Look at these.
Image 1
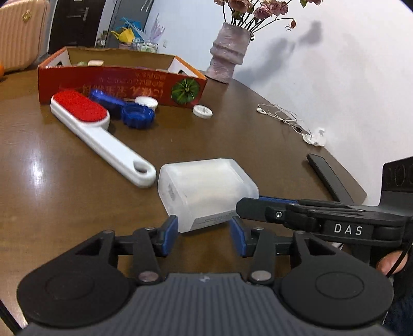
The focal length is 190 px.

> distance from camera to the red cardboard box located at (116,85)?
roughly 28.4 cm
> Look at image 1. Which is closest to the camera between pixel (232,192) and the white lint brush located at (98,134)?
pixel (232,192)
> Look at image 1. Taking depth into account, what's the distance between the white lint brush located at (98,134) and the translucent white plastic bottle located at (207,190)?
roughly 14.6 cm
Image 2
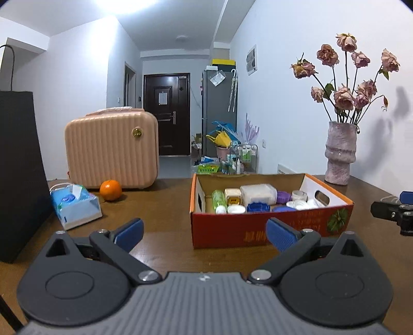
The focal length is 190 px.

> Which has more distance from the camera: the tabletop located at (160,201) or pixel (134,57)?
pixel (134,57)
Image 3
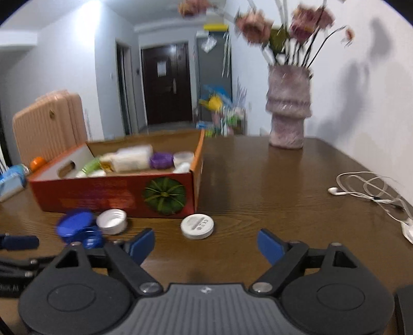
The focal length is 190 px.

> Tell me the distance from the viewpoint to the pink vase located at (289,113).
roughly 44.4 cm
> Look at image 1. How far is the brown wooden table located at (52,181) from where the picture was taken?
roughly 15.4 cm
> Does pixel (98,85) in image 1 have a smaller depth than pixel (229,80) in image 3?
yep
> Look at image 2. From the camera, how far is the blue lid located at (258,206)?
roughly 42.8 cm
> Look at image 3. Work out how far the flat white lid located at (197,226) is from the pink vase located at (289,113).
roughly 39.2 cm
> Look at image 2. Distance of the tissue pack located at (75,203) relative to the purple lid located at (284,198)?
roughly 49.8 cm
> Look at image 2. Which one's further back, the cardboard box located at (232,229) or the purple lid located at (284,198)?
the purple lid
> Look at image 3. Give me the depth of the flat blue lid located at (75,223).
roughly 23.2 cm
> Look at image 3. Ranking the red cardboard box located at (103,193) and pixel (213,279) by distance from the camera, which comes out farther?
the red cardboard box located at (103,193)
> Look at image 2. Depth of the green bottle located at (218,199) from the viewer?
roughly 44.1 cm
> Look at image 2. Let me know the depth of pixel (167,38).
roughly 327.0 cm
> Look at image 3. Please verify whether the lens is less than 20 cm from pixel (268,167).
nope
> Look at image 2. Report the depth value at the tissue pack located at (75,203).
roughly 33.9 cm
